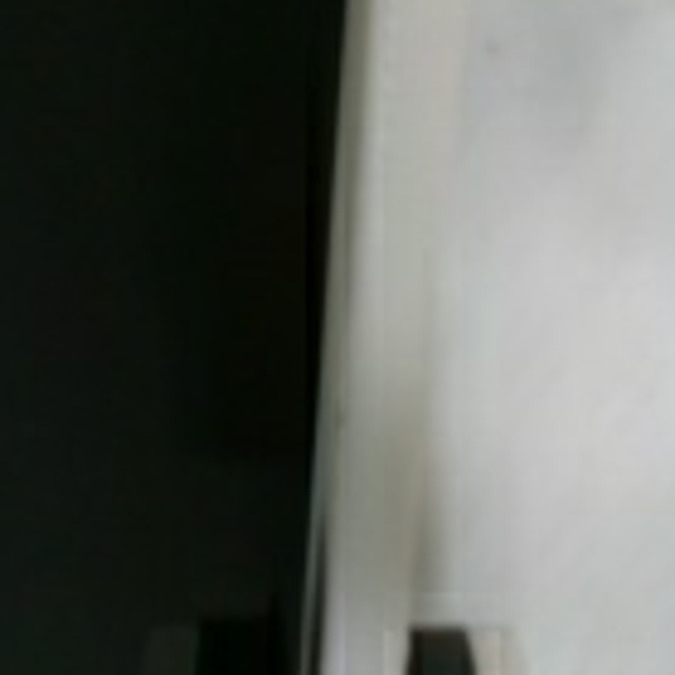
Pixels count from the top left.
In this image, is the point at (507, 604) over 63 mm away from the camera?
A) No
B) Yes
B

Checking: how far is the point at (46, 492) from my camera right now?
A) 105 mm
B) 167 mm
A

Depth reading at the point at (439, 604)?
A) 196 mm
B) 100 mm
B

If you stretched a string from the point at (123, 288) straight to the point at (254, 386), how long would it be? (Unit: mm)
19 mm

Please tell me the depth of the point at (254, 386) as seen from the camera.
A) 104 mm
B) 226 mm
A

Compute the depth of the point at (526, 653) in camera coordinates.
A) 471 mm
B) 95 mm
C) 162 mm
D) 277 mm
B

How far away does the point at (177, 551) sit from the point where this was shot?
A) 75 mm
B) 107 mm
B

